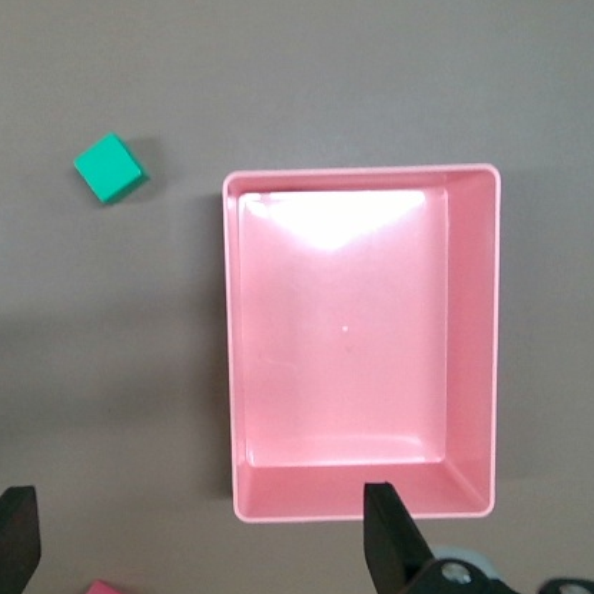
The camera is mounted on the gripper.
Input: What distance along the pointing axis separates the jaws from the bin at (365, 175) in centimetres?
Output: 36
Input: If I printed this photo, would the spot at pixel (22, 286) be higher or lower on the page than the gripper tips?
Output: higher
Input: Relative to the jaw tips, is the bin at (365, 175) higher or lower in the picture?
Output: higher
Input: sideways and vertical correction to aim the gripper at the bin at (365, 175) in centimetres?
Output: 13 right, then 13 up
